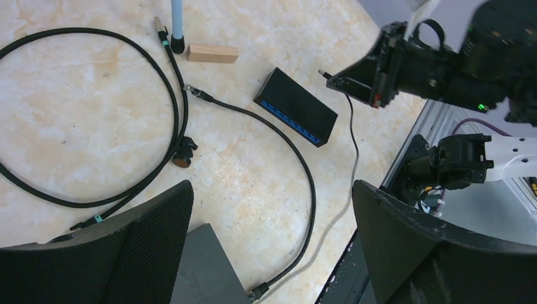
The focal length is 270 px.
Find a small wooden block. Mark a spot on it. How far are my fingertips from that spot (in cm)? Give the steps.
Where the fingertips would meet: pixel (273, 187), depth ≈ 14.9 cm
Small wooden block: pixel (202, 53), depth ≈ 40.1 cm
Ahead = object depth − fingertip depth = 40.1 − 14.9 = 25.2 cm
Right of the fingertips ≈ -10.4 cm
Down from the fingertips ≈ -16.4 cm
Distance = √(ahead² + right² + down²) = √(25.2² + (-10.4)² + (-16.4)²) = 31.8 cm
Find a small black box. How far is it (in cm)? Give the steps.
Position in the image: (284, 98)
Opposite edges: (264, 83), (331, 131)
Size in the image = √((331 − 264)² + (131 − 83)²) = 82 px
True size ≈ 14.1 cm
Depth = focal length × true size / size in the image = 270 × 14.1 / 82 = 46.4 cm
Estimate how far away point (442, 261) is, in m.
0.071
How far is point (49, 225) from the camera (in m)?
0.295
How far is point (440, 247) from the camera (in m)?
0.071
